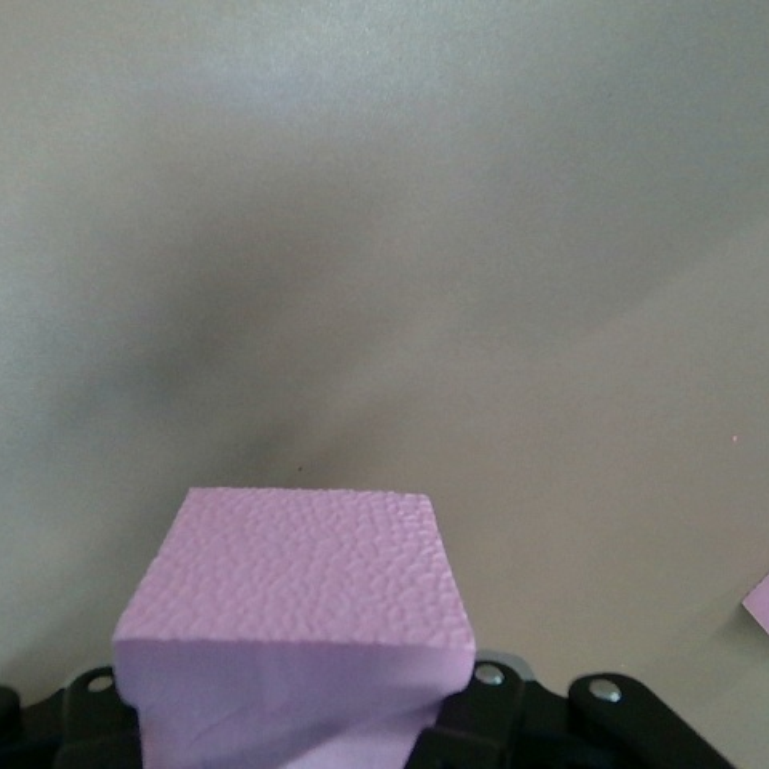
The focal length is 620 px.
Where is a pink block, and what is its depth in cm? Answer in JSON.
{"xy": [293, 633], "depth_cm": 10.2}
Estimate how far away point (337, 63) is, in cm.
23.4
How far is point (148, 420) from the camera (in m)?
0.290
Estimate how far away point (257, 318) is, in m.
0.273
